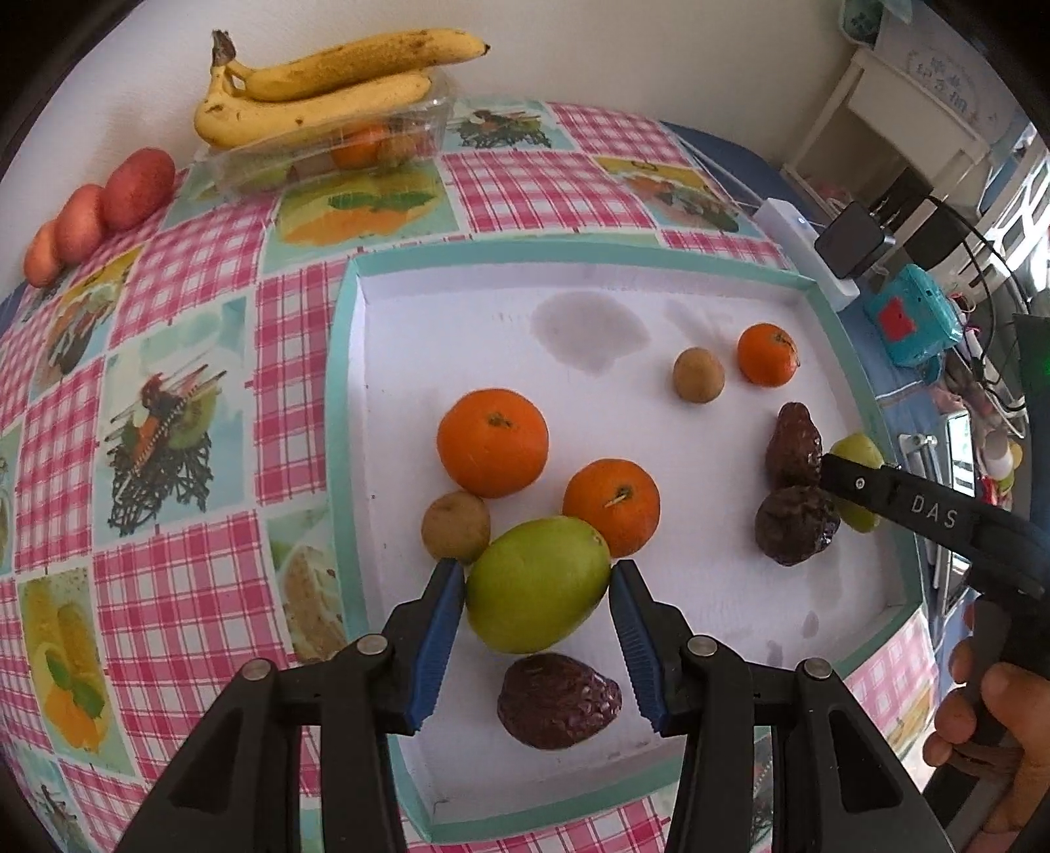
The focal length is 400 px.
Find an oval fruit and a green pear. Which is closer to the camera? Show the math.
Oval fruit: pixel (541, 579), depth ≈ 10.8 cm
Green pear: pixel (858, 448), depth ≈ 16.3 cm
Depths: 10.8 < 16.3
Answer: oval fruit
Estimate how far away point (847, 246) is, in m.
0.21
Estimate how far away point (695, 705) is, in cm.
6.3
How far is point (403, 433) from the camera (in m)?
0.16
